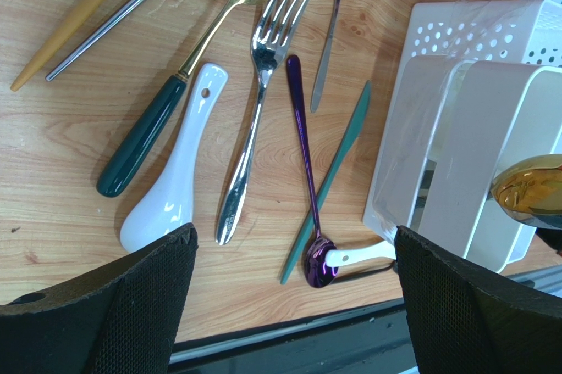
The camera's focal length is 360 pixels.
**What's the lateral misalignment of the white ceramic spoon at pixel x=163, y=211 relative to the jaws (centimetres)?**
8.5cm left.

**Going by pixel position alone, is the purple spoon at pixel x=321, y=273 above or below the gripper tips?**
Below.

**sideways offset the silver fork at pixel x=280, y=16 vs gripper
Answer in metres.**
0.011m left.

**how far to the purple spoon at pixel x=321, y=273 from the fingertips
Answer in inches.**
7.8in.

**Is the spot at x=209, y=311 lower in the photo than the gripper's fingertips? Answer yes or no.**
Yes.

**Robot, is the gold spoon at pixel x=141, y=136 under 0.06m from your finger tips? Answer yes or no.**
No.

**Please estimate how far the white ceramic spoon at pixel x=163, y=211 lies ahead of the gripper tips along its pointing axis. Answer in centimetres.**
5.3cm.

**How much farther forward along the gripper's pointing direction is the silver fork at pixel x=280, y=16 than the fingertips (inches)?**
6.1in.

